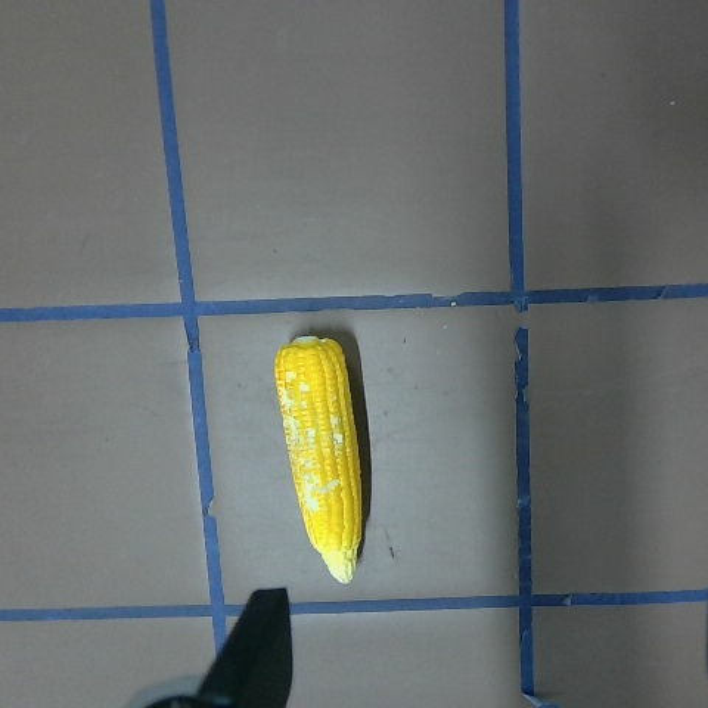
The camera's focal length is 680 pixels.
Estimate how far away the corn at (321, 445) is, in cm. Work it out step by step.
True span ~ 18.5 cm
Opposite edges: (304, 336), (344, 583)
Span in pixels = sqrt((344 - 304)**2 + (583 - 336)**2) = 250 px
Distance from the camera = focal length * true span / span in pixels = 680 * 18.5 / 250 = 50.3 cm
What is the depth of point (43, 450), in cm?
51.6
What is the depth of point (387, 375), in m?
0.51
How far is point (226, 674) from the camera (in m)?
0.11
